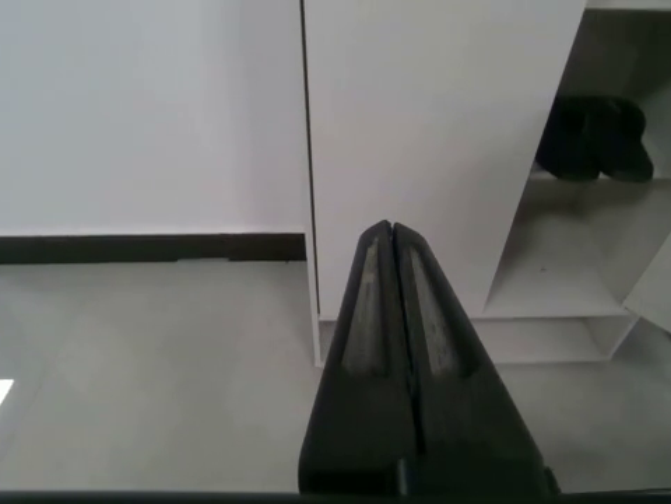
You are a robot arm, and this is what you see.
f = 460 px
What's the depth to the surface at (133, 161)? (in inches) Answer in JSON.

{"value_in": 30.2}

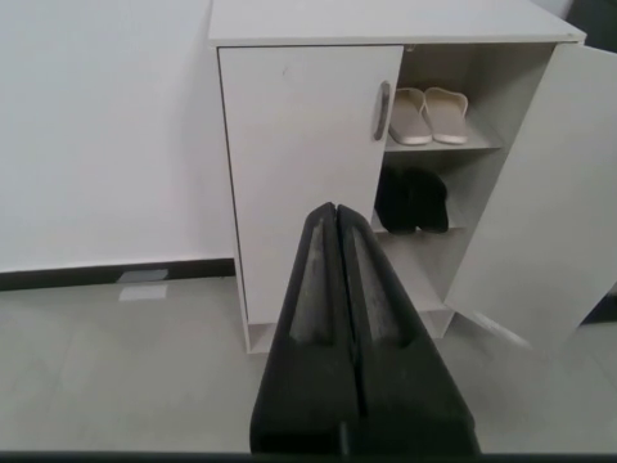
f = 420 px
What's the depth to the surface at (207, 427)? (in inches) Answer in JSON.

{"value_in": 34.7}

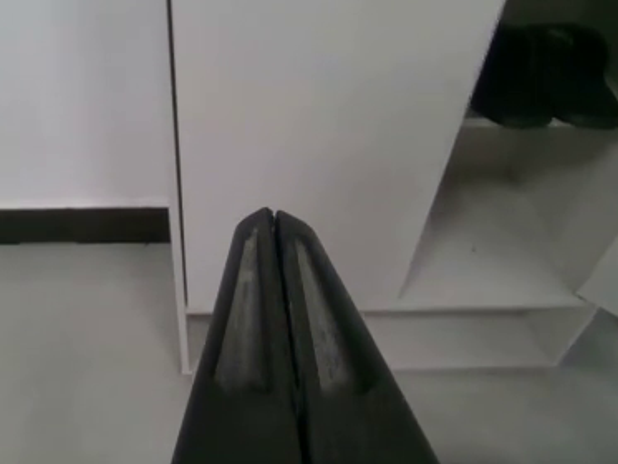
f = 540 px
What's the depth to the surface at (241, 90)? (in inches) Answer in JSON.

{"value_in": 16.2}

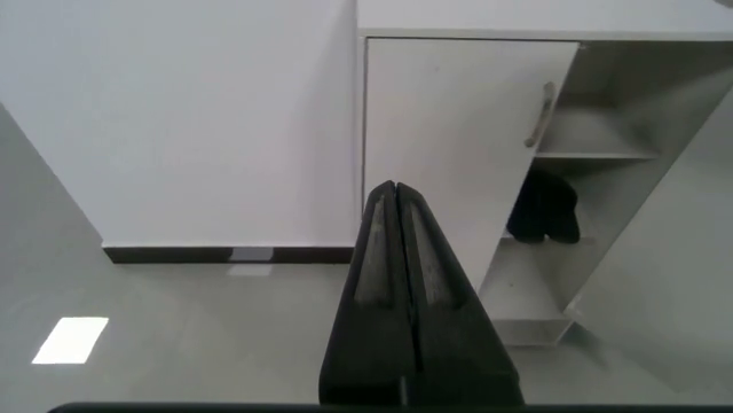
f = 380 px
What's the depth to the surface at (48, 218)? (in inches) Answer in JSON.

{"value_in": 46.1}

